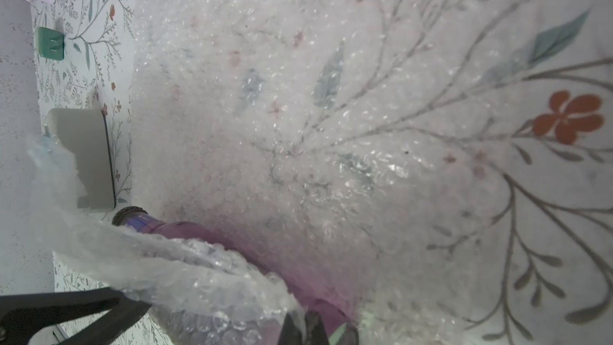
Work out how the tool tip must move in its own frame to touch the bubble wrap at pixel (303, 55). Report lengths in centimetres.
=> Left: 0.2 cm, up: 7.9 cm, forward: 9.2 cm
In the wrist-mounted camera's picture, how far above or below the tool's aim does the purple bottle appear, in centimetres?
=> Down: 3.1 cm
Find the left/right offset of the purple bottle relative to the tips of the gripper. Report lengths in centimetres.
=> Right: 1.5 cm
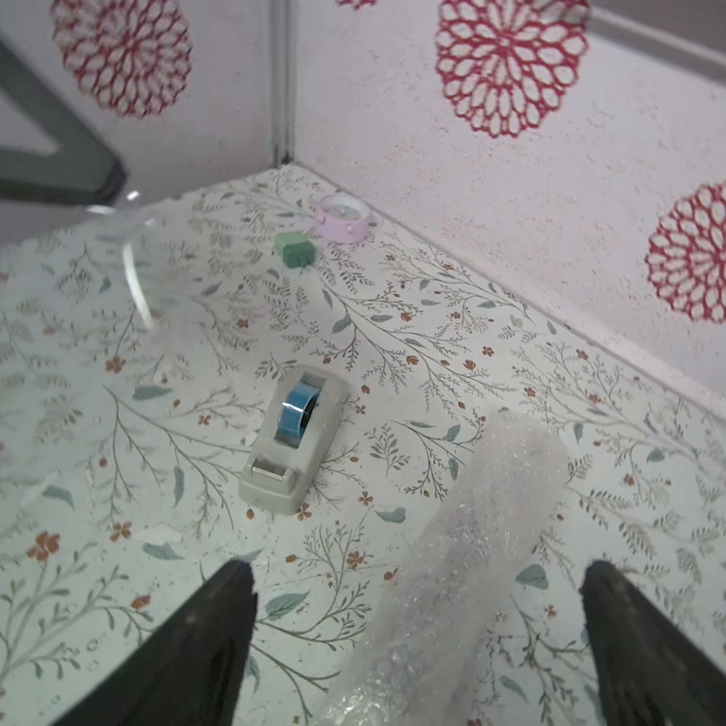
Find the left/right offset of the tape dispenser relative to the tips of the gripper. Report lengths in centimetres.
=> Left: 10.5 cm
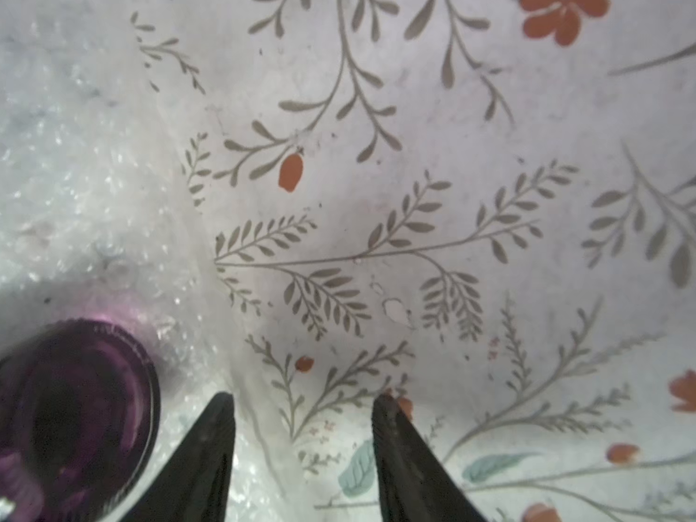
Find the left/right offset of the bubble wrap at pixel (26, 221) relative to the tips of the gripper. Report lengths in centimetres.
=> Left: 10.5 cm
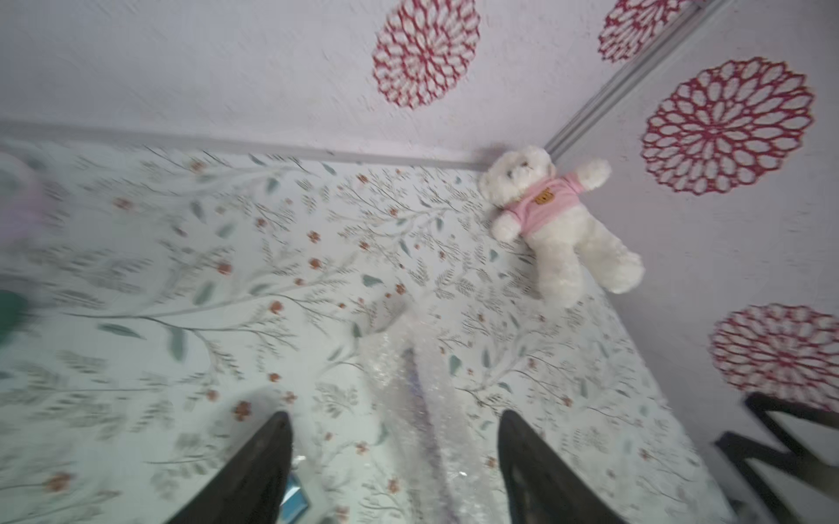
Find the left/right offset of the bubble wrap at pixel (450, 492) relative to the tips of the gripper. Report lengths in centimetres.
=> Right: 5.0 cm
